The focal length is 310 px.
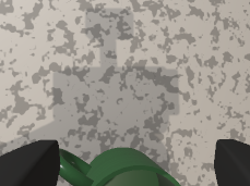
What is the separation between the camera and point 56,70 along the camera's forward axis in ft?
0.979

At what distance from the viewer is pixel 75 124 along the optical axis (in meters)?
0.299

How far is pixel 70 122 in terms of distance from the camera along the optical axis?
299 mm

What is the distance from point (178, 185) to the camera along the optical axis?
0.219 meters

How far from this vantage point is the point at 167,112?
31.1 centimetres
